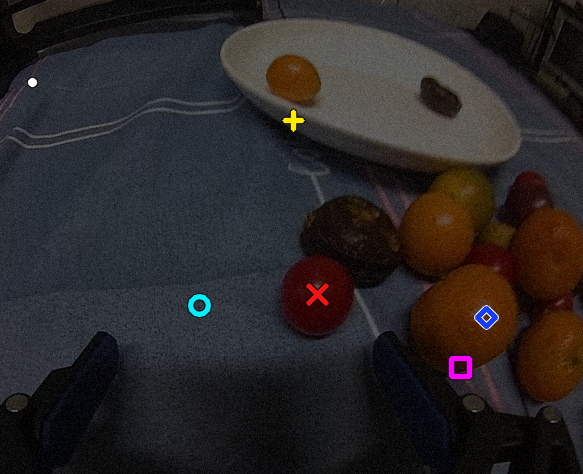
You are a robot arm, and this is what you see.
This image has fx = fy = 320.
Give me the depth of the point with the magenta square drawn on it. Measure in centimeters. 10.3
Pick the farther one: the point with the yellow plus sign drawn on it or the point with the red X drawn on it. point with the yellow plus sign drawn on it
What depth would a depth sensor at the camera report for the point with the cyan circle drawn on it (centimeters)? 12.8
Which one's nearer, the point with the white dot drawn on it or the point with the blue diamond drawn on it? point with the blue diamond drawn on it
